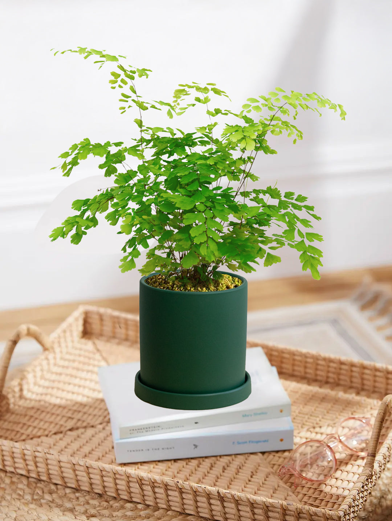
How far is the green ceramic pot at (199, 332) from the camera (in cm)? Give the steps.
Endpoints: (226, 273), (226, 406)
Actual size ≈ 13.5 cm
Size in the image = 406 − 273 = 133 px
Focal length ≈ 1270 px
Depth = focal length × actual size ÷ size in the image = 1270 × 13.5 ÷ 133 = 128.9 cm
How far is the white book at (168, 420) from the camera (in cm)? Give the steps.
Endpoints: (105, 403), (279, 378)
Actual size ≈ 18.6 cm
Size in the image = √((279 − 105)² + (403 − 378)²) = 176 px
Depth = focal length × actual size ÷ size in the image = 1270 × 18.6 ÷ 176 = 134.2 cm
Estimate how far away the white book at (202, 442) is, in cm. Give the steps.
Endpoints: (114, 443), (293, 436)
Actual size ≈ 19.0 cm
Size in the image = √((293 − 114)² + (443 − 436)²) = 179 px
Depth = focal length × actual size ÷ size in the image = 1270 × 19.0 ÷ 179 = 134.8 cm
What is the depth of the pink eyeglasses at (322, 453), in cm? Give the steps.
Endpoints: (282, 477), (372, 425)
Actual size ≈ 11.0 cm
Size in the image = √((372 − 282)² + (477 − 425)²) = 104 px
Depth = focal length × actual size ÷ size in the image = 1270 × 11.0 ÷ 104 = 134.3 cm
